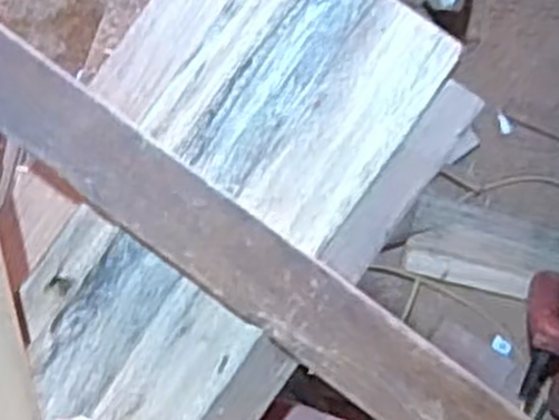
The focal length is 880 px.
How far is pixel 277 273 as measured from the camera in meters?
0.380

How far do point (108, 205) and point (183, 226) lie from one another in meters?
0.035

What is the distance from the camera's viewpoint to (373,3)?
15.42 inches

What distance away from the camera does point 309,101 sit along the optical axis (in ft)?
1.292

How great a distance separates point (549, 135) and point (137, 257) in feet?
3.000

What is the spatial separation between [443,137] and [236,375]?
0.454 feet

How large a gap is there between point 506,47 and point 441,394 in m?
0.866

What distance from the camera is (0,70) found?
1.276 ft

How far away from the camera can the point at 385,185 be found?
39.1 centimetres

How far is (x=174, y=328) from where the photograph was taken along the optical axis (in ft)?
1.305

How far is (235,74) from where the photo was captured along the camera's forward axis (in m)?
0.395

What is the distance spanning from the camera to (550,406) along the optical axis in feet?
3.947

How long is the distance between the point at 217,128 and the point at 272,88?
1.20 inches

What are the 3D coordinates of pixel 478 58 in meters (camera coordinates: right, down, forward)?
(0.262, -0.201, 1.174)

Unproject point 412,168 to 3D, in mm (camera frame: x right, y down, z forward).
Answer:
(58, -18, 392)

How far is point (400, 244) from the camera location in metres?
1.214

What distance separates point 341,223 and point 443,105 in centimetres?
6.9

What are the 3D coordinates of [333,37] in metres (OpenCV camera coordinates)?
(0.024, -0.077, 0.393)
